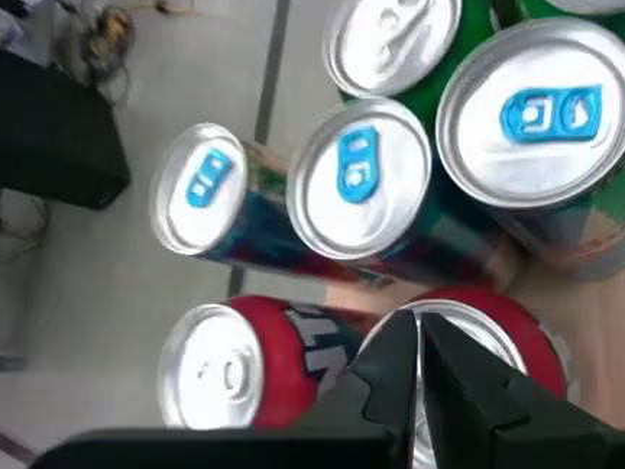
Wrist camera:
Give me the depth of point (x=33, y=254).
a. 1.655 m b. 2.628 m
b

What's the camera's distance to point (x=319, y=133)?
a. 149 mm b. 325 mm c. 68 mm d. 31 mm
a

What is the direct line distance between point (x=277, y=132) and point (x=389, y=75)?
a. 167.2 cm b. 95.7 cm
a

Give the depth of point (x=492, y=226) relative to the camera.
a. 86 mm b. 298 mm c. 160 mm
c

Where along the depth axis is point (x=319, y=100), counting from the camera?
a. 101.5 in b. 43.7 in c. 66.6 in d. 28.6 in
c

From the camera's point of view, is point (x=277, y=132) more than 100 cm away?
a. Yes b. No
a

